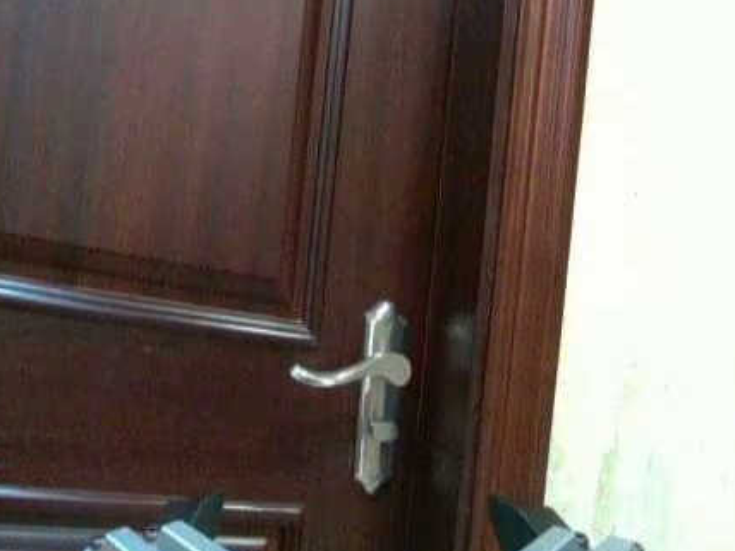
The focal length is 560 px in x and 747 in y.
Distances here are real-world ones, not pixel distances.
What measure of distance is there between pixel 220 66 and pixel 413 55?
189 millimetres

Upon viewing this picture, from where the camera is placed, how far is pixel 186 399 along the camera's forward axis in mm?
479

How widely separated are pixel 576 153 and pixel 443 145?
0.125m

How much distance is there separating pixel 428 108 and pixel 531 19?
0.111m

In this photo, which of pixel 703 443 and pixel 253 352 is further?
pixel 703 443

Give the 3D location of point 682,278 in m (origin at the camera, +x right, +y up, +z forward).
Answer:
(0.303, -0.004, 0.554)

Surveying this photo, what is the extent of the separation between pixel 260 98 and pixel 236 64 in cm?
3.1

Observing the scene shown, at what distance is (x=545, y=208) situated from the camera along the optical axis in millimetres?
497

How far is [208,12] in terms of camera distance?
0.501m

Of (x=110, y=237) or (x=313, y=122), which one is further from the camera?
(x=313, y=122)

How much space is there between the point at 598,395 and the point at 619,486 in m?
0.070

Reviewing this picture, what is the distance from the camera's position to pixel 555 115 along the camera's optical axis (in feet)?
1.649

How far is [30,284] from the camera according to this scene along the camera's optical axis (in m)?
0.444

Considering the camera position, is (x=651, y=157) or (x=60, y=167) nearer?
(x=60, y=167)

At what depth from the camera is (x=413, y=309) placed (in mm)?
556

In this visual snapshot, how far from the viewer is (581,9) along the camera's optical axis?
1.676 ft

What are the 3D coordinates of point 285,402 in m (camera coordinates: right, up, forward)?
(-0.077, -0.089, 0.509)

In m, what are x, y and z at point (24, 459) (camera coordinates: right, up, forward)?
(-0.288, -0.115, 0.436)

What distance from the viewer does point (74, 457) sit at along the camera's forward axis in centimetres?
44.8

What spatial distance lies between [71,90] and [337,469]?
1.142 ft

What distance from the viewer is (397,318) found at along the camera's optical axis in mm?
548
